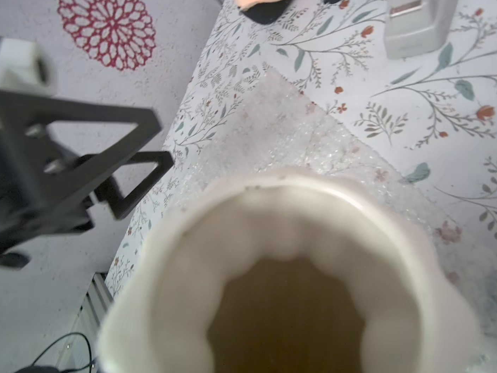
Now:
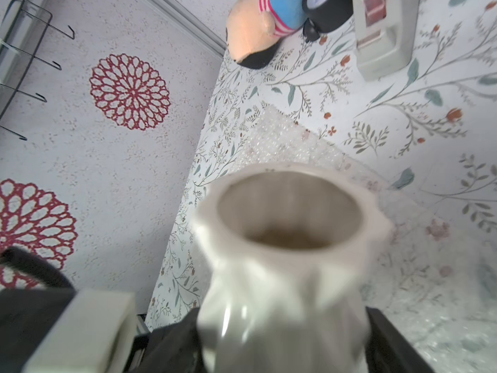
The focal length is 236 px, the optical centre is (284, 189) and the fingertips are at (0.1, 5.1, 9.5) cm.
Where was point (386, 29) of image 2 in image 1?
out of view
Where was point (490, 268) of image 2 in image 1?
out of view
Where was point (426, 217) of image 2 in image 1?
[438, 218]
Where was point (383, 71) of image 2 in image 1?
[410, 51]
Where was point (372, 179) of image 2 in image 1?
[382, 167]
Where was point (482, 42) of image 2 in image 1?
out of view
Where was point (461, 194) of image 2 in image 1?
[480, 199]
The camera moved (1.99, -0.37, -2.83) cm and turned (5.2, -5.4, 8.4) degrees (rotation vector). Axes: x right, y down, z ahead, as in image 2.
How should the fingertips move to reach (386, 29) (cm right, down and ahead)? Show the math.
In image 1: out of view, so can't triangulate
Estimated depth ≈ 22.8 cm
Right of the camera ≈ 9.9 cm
Down from the camera ≈ -14.4 cm
Offset = (right, down, depth) − fingertips = (9.9, -14.4, 22.8) − (0.1, 5.1, 9.5) = (9.8, -19.5, 13.3) cm
Between the fingers? no
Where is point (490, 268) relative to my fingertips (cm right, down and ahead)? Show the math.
In image 1: out of view, so can't triangulate
Estimated depth ≈ 16.1 cm
Right of the camera ≈ 14.0 cm
Down from the camera ≈ 5.1 cm
Offset = (right, down, depth) − fingertips = (14.0, 5.1, 16.1) − (0.1, 5.1, 9.5) = (13.9, 0.0, 6.6) cm
Between the fingers? no
